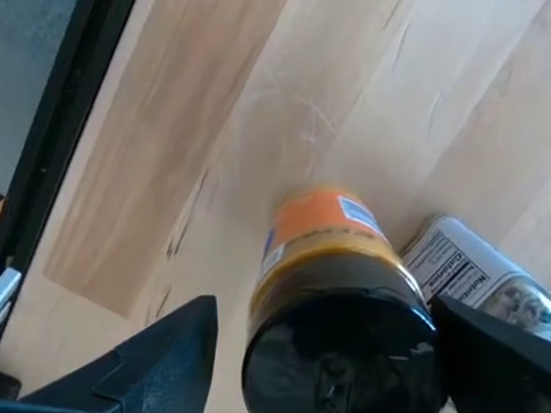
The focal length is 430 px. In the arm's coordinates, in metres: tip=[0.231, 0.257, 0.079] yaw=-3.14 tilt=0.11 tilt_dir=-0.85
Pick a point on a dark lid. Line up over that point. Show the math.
Dark lid: at (345, 395)
Going straight down, the gripper lands at: (327, 312)
Offset right in the picture ≈ 0.003 m
Offset up in the picture ≈ -0.007 m
Picture right, in the arm's axes = (cos(yaw), sin(yaw)) = (cos(-3.14), sin(-3.14)) = (-1.000, -0.002)
Picture up, in the arm's axes = (-sin(yaw), cos(yaw)) = (0.002, -1.000)
Move = offset right * picture right + offset up * picture up = 0.003 * (-1.000, -0.002) + (-0.007) * (0.002, -1.000) = (-0.003, 0.007) m
Goal = tip + move = (0.231, 0.257) + (-0.003, 0.007) = (0.228, 0.264) m
Length of the move = sqrt((-0.003)^2 + 0.007^2) = 0.008 m
Lined up to begin with (within 0.02 m)? 0.008 < 0.02, so yes
